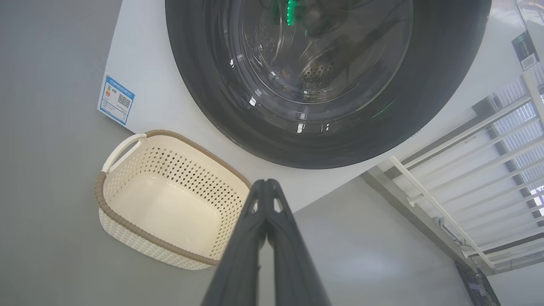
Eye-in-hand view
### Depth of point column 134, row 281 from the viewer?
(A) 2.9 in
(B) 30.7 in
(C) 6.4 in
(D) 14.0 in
D

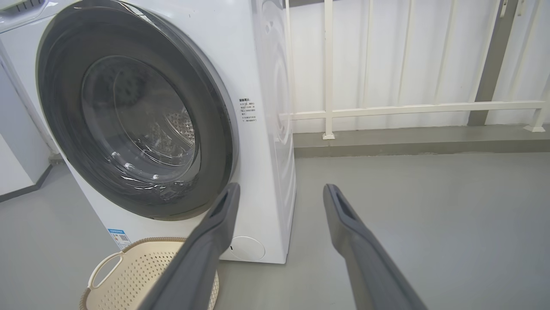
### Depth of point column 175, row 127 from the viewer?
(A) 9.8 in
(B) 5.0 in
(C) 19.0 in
C

